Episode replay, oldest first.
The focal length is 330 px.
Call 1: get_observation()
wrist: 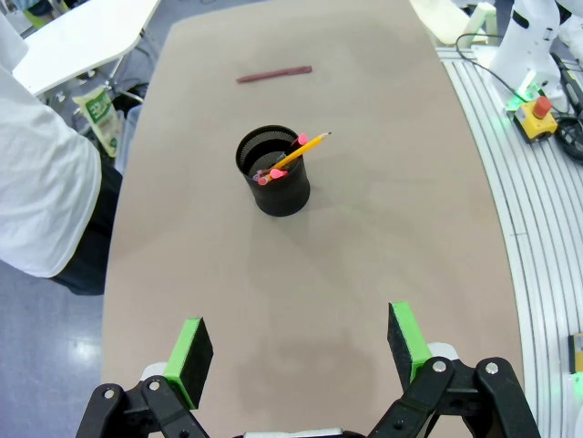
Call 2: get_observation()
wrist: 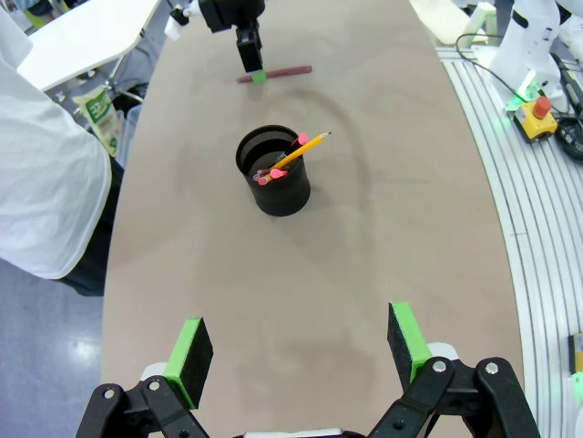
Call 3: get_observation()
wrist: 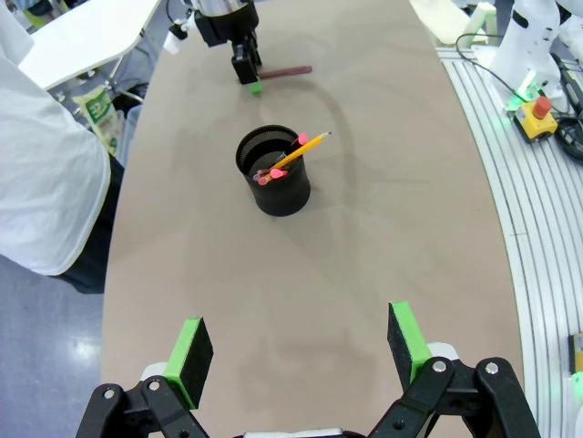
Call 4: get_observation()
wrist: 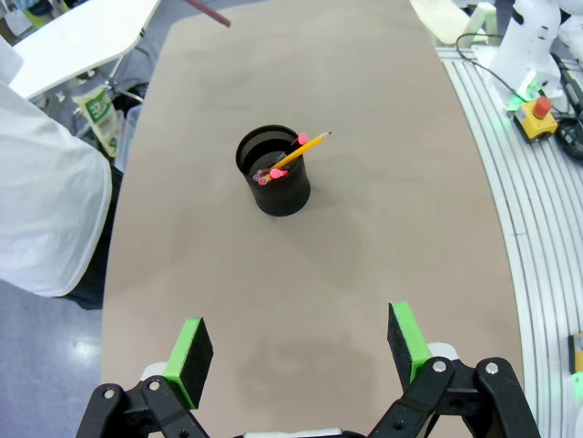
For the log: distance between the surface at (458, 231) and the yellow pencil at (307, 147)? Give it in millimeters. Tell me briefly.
I get 241 millimeters.
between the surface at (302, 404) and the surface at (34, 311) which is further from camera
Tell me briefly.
That's the surface at (34, 311).
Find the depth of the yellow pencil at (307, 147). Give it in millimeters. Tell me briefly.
Looks like 355 millimeters.
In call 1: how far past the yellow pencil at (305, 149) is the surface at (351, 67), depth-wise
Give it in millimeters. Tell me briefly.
About 196 millimeters further away.
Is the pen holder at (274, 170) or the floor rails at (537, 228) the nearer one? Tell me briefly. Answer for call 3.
I'd say the pen holder.
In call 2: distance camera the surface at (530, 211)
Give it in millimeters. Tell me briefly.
Roughly 544 millimeters.
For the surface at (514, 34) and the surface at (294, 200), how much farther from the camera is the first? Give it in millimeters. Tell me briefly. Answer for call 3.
Just about 85 millimeters.
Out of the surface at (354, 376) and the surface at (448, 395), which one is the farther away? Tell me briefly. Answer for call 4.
Probably the surface at (354, 376).
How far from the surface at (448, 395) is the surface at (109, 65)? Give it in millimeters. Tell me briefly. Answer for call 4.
It's about 2635 millimeters.
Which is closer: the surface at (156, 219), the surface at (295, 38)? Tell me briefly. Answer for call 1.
The surface at (156, 219) is the nearer one.
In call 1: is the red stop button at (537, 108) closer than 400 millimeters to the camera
no
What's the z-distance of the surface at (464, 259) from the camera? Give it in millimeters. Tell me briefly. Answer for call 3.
The depth is 404 millimeters.
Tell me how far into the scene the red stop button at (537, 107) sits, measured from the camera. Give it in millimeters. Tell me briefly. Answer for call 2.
It's roughly 526 millimeters from the lens.
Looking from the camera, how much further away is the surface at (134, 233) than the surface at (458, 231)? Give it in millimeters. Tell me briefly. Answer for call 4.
Just about 68 millimeters.
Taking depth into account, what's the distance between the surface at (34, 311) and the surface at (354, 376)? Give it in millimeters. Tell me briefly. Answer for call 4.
Approximately 1969 millimeters.
